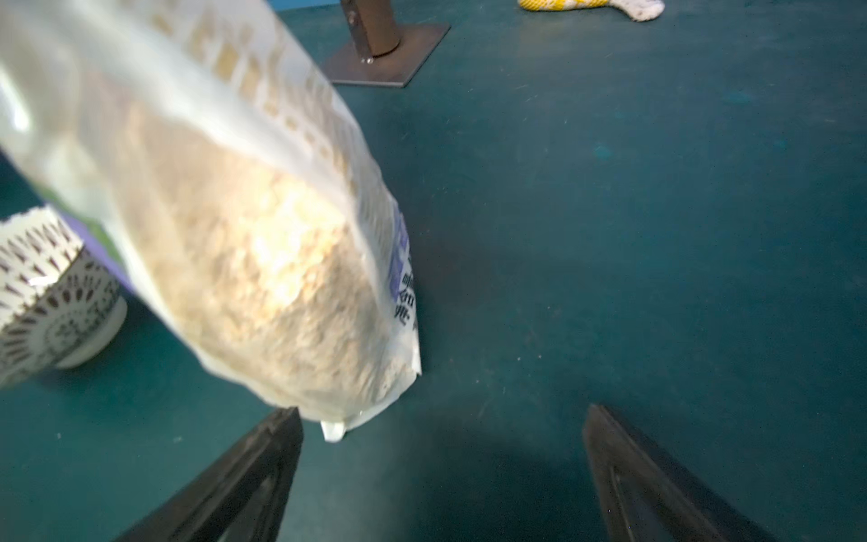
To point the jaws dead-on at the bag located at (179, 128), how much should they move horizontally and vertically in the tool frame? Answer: left by 0.053 m and up by 0.082 m
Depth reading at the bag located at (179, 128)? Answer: approximately 0.063 m
